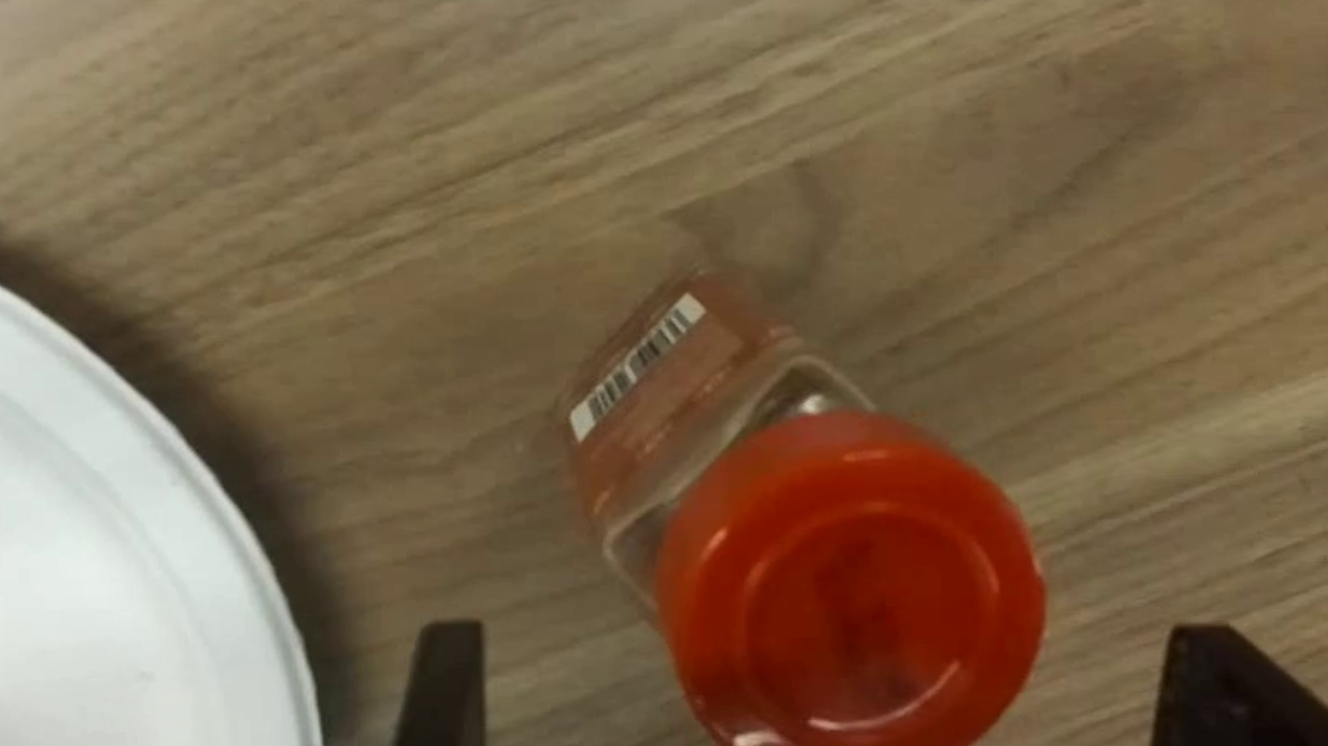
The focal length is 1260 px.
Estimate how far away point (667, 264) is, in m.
0.238
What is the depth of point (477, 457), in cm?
24.6
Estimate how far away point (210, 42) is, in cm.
21.8
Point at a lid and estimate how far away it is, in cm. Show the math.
Position in the image: (846, 552)
Endpoints: (676, 662), (1026, 531)
Apparent size = √((1026 - 676)² + (662 - 531)²) = 374 px
Physical size ≈ 4.3 cm
Depth = focal length · physical size / apparent size = 1260 · 4.3 / 374 = 14.5 cm
